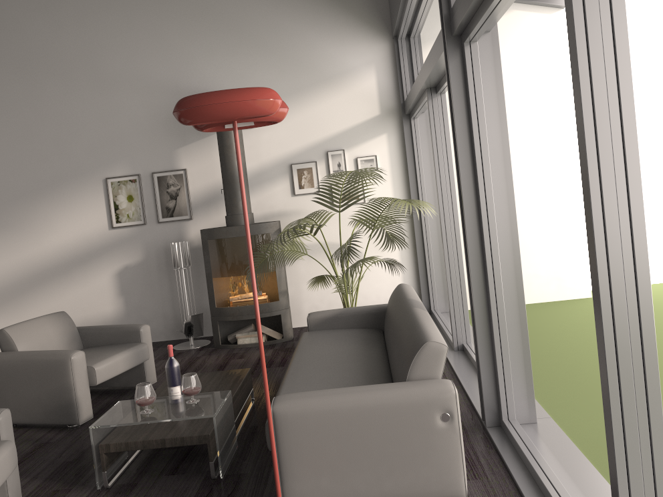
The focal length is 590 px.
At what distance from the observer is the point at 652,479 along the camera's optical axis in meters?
1.77

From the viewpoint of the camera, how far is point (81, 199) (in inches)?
265

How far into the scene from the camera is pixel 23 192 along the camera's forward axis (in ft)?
22.1

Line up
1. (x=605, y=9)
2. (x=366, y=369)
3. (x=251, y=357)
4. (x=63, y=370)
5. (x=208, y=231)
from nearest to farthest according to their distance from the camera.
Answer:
1. (x=605, y=9)
2. (x=366, y=369)
3. (x=63, y=370)
4. (x=251, y=357)
5. (x=208, y=231)

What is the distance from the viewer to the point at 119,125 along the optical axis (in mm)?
6631

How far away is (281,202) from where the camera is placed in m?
6.63

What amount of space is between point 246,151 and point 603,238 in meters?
5.29

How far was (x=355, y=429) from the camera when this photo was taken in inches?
103

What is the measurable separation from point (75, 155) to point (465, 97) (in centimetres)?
502

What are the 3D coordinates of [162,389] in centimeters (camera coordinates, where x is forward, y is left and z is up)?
(406, 115, -95)

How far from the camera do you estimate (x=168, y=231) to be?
264 inches

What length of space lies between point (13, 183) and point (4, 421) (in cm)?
455

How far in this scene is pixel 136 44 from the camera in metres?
6.54

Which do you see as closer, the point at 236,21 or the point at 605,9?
the point at 605,9

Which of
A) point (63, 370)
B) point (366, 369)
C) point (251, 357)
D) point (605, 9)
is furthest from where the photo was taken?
point (251, 357)

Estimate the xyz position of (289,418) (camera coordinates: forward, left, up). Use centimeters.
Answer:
(264, 18, -75)

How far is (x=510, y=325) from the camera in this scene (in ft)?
11.0

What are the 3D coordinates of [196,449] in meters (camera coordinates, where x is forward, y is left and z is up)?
(3.62, 0.82, -1.21)

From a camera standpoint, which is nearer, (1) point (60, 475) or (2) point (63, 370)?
(1) point (60, 475)

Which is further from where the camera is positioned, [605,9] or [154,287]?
[154,287]

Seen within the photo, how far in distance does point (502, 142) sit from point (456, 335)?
2.19 m

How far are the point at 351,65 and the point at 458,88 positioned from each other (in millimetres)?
3442

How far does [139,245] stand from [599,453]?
525 centimetres
